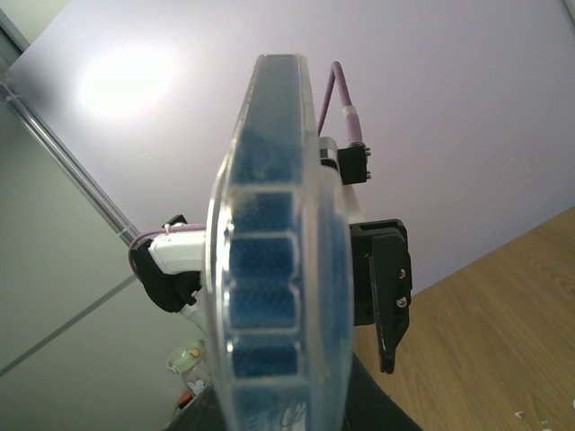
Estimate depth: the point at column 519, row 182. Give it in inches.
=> Close to 29.5 in.
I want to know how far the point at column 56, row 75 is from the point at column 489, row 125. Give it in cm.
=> Around 92.9 cm, point to point.
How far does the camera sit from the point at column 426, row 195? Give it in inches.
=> Around 30.5 in.
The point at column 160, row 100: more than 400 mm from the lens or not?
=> Yes
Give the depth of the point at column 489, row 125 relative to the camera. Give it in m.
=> 0.720 m or so.
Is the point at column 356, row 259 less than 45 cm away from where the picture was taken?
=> Yes
